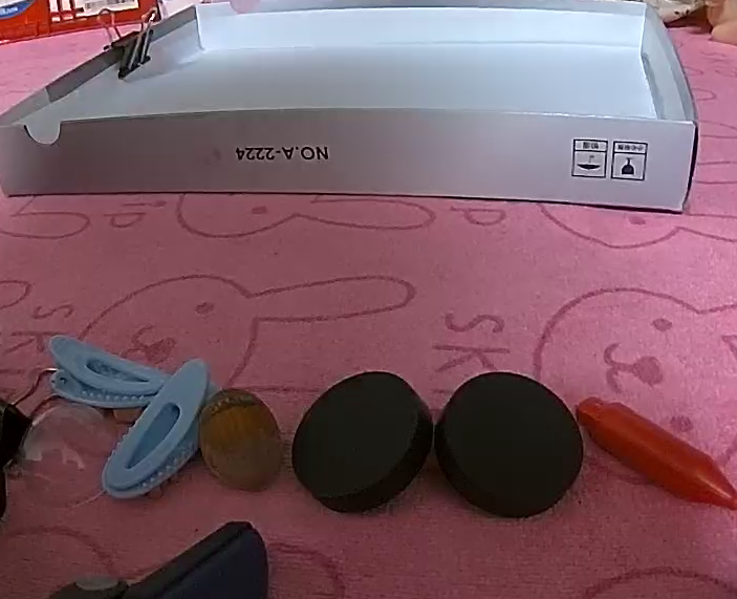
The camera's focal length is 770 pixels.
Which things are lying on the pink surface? An open white box, light blue clips, a brown oval object, two black discs, a red pointed object, a clear round object and dark objects at the edges
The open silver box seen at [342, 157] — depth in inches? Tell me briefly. It's 11.4 inches away.
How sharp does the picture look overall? The picture is somewhat soft and grainy, though the main objects are still easy to make out.
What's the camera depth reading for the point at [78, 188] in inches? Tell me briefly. Somewhere near 12.9 inches.
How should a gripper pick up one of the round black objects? Close the jaws gently on opposite sides of its rim and lift it steadily, without bumping the matching one beside it.
